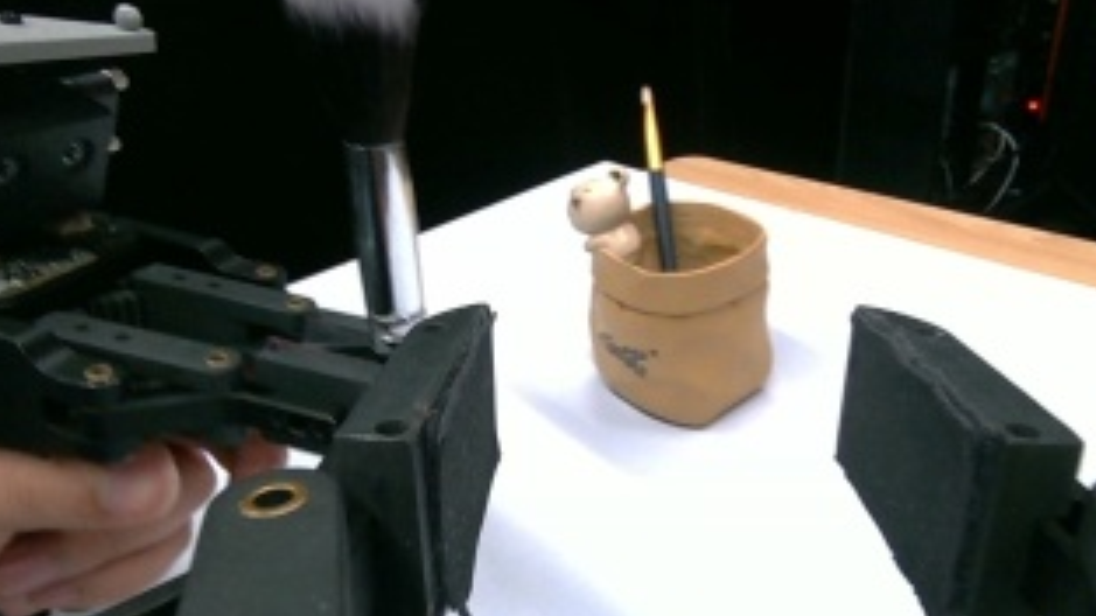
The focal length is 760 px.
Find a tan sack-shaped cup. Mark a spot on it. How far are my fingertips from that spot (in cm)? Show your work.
Where the fingertips would meet: at (664, 380), depth ~ 11.2 cm
Tan sack-shaped cup: at (681, 334), depth ~ 30.9 cm
Forward = object depth - fingertip depth = 30.9 - 11.2 = 19.7 cm
Right of the fingertips ~ 2.2 cm
Down from the fingertips ~ -0.7 cm
Straight-line distance = sqrt(forward**2 + right**2 + down**2) = sqrt(19.7**2 + 2.2**2 + (-0.7)**2) = 19.8 cm
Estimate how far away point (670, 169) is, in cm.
68.2
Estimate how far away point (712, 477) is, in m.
0.304
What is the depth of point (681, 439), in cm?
32.8
